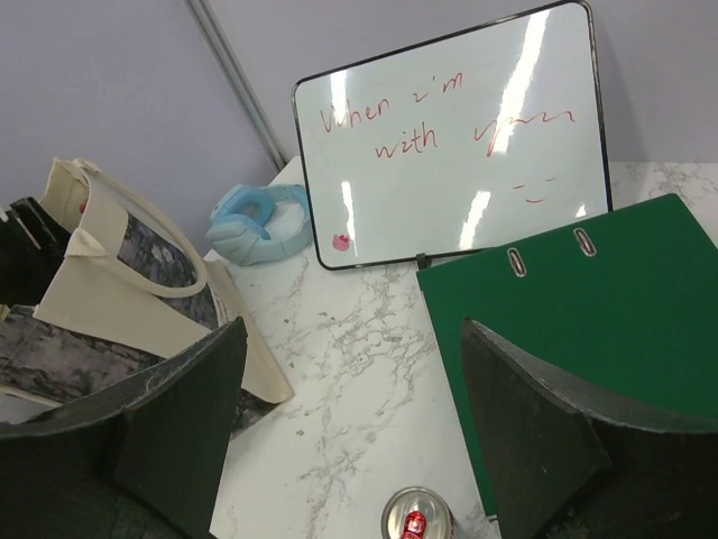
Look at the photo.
Looking at the gripper, is the can located at <417, 513> off to its left or its right? Answer: Right.
Distance the end effector must still advance to come level with the canvas bag located at <132, 285>? Roughly is fine. Answer: 21cm.
Test item: indicate whether the canvas bag located at <132, 285> is located left or right of the gripper. Answer: Left.
